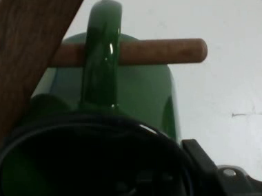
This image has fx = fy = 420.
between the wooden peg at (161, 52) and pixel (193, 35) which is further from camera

pixel (193, 35)

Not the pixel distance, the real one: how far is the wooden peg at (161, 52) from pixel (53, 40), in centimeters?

4.4

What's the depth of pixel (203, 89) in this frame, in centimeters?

43.7

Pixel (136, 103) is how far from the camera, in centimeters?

16.3

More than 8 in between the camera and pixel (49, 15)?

No

